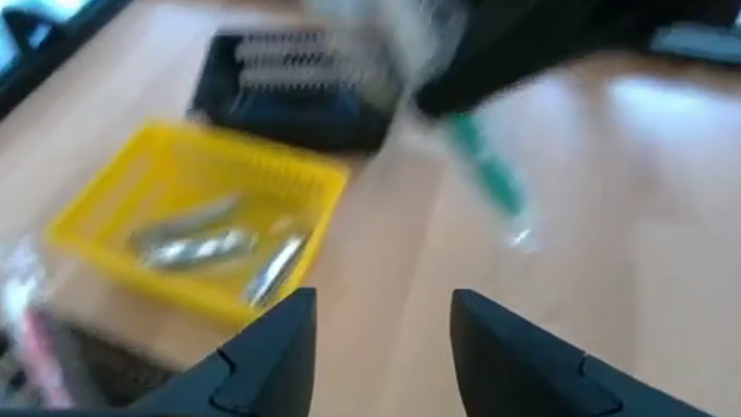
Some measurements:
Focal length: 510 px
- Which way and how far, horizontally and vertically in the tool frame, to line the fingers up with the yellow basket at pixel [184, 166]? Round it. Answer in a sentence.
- Aligning the claw with the yellow basket at pixel [184, 166] in the end effector's frame takes 12 cm to the left and 3 cm down.
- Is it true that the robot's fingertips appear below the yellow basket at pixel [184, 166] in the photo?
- Yes.
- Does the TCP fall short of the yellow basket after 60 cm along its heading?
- no
